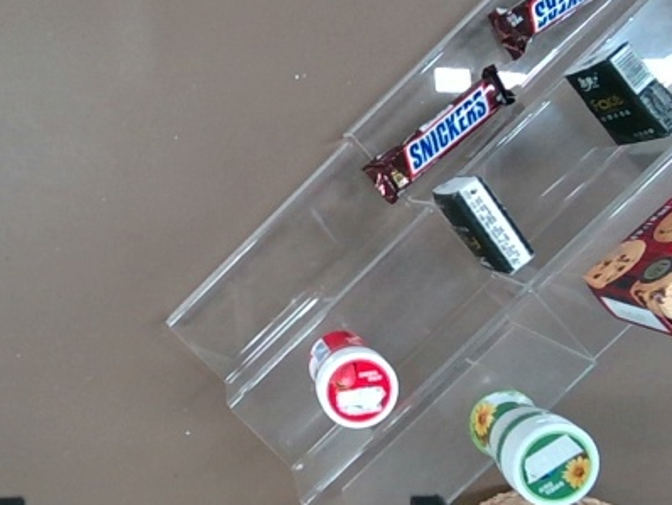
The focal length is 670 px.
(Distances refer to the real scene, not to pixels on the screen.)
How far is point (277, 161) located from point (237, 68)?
8.8cm

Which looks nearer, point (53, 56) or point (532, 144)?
point (53, 56)

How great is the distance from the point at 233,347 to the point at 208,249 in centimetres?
9.3

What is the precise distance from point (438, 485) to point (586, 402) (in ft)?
0.619

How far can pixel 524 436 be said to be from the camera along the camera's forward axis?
1.331 ft

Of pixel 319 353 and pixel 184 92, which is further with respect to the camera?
pixel 184 92

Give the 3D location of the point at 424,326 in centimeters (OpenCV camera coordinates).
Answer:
(8.1, 6.9, 62.5)

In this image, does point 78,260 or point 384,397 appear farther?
point 78,260

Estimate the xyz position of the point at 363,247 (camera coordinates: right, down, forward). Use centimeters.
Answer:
(2.4, -0.4, 61.4)

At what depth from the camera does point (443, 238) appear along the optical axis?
2.042 feet

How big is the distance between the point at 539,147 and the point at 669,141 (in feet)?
0.430

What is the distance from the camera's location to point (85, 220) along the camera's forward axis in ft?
1.909

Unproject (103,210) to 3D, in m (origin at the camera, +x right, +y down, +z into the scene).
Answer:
(-0.208, -0.038, 0.583)

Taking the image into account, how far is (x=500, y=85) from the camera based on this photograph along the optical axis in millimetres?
522

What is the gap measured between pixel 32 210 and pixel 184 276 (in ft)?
0.483

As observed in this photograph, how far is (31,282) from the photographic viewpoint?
1.902 ft

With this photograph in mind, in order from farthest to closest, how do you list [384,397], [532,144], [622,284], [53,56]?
[532,144], [53,56], [622,284], [384,397]

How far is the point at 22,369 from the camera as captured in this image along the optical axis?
0.586 meters

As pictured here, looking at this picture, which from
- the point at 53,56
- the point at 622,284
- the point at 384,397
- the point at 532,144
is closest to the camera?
the point at 384,397

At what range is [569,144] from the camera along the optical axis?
0.629 m

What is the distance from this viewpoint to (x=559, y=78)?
1.990 feet

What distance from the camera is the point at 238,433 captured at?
618mm

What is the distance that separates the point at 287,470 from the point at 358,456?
0.358 feet
